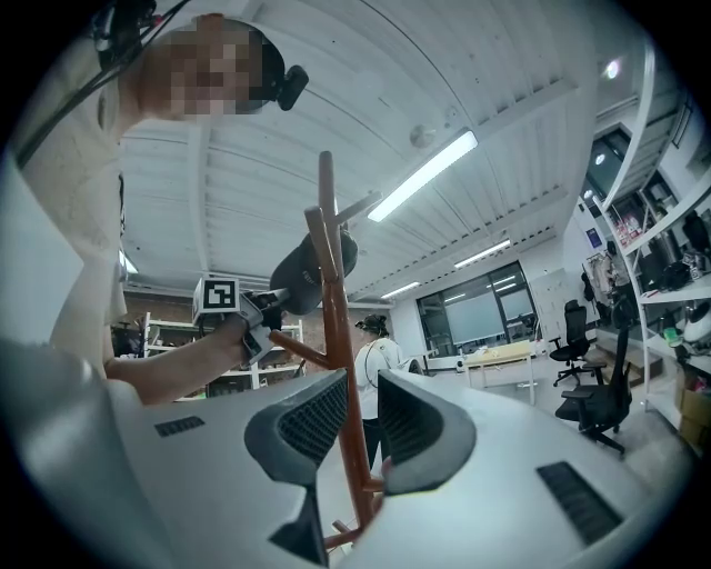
**Give me the depth of the surface at x=450, y=257.
Options: 5.3 m | 3.6 m**
3.6 m

**In this image, is the surface at x=407, y=159 over 1 m away from the camera?
Options: No | Yes**
Yes

**More than 5 m between the camera and the surface at x=279, y=232?
Options: Yes | No**
No

**Report the depth value at the surface at x=413, y=241.
Options: 2.9 m | 5.3 m**
2.9 m

**Checking: how far is the surface at x=377, y=293 from my camera right now?
Options: 9.5 m | 2.8 m | 5.2 m | 1.5 m**
5.2 m

